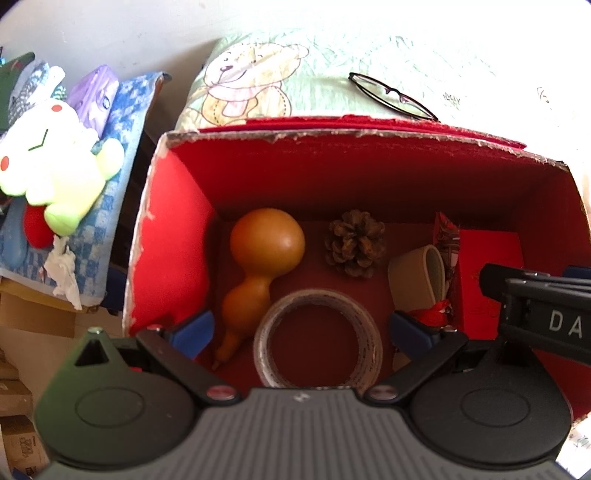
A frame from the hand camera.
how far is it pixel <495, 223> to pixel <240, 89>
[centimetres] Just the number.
32.9

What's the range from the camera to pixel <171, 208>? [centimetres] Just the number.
14.3

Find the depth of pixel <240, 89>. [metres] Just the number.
0.302

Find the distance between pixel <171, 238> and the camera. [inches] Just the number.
5.8

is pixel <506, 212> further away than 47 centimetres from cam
no

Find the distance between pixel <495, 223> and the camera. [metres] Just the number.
0.211

